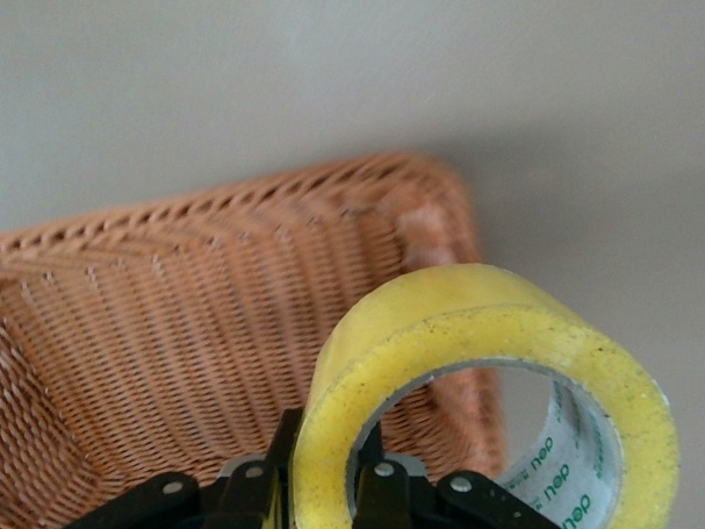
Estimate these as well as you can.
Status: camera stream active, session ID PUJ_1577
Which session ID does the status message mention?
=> PUJ_1577
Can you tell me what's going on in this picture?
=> A black gripper is at a roll of yellowish packing tape, with a brown woven basket behind it against a plain grey surface.
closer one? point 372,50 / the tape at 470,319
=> The tape at 470,319
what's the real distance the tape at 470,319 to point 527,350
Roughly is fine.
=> About 18 mm
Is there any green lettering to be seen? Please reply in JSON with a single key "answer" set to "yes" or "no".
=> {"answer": "yes"}
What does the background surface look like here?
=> plain, smooth and grey
